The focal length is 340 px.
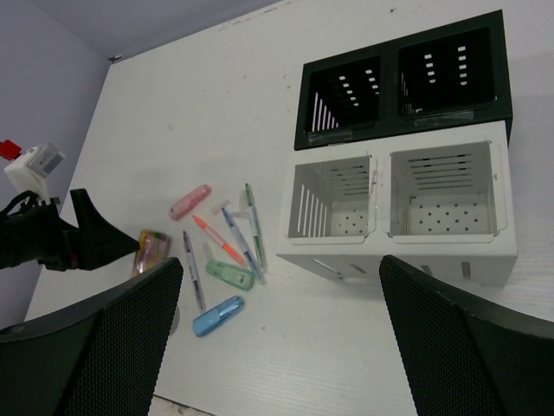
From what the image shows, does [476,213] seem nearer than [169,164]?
Yes

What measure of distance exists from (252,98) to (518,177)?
1.356ft

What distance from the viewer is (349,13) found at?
1.786 feet

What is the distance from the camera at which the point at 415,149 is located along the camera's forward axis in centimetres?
28.2

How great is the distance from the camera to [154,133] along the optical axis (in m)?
0.694

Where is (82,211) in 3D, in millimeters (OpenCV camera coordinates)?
(-241, -2, 405)

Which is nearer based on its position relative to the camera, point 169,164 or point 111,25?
point 169,164

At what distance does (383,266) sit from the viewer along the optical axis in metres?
0.148

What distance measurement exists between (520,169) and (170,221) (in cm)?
50.5

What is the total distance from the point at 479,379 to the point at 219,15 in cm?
82.8

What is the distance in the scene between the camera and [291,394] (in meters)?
0.394

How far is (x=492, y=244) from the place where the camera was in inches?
9.17

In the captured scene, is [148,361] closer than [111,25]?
Yes

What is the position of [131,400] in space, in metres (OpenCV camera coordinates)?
(-0.045, 0.055, 0.099)

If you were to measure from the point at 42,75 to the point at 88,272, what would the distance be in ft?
1.632

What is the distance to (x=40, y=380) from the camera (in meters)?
0.063

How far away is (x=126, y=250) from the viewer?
46.8cm

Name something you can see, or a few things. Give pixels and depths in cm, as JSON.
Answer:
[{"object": "white box", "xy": [333, 251], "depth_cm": 28.6}, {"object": "black box", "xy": [391, 95], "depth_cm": 30.9}]
